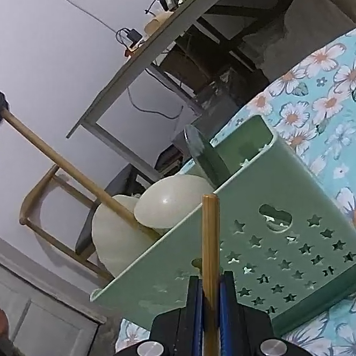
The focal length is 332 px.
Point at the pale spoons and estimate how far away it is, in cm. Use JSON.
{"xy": [166, 197], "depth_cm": 21.6}
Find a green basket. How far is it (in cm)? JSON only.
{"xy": [265, 246], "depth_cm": 21.2}
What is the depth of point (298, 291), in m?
0.239
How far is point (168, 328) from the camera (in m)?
0.092
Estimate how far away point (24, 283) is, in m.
1.504
